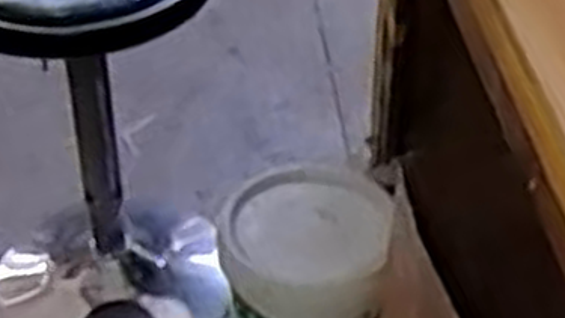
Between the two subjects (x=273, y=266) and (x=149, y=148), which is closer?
(x=273, y=266)

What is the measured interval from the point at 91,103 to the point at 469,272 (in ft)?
1.86

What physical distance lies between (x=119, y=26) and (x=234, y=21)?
83.8 centimetres

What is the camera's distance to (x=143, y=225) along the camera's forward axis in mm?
1810

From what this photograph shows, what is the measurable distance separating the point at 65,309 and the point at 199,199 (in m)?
0.33

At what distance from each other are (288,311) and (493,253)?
1.122 ft

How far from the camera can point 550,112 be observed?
1.00m

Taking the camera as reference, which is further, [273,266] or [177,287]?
[177,287]

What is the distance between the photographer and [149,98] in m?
2.04

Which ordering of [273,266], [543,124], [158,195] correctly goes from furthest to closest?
[158,195] → [273,266] → [543,124]

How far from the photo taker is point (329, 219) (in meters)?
1.48

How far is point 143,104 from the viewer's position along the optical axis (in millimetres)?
2032

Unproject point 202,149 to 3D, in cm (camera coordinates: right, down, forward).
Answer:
(-13.4, -1.5, 198.9)

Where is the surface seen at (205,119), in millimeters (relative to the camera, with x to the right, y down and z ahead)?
(-131, -67, 2019)

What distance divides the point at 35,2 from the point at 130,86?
2.005ft

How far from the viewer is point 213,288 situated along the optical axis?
1705 mm

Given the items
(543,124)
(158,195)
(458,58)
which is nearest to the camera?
(543,124)

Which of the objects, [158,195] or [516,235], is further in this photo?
[158,195]

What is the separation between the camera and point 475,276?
1.25m

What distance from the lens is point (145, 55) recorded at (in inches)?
80.93

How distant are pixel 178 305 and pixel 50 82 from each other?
0.61 metres

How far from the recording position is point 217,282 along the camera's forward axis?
1.72m

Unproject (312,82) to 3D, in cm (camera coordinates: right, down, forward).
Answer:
(5.2, -13.2, 202.8)
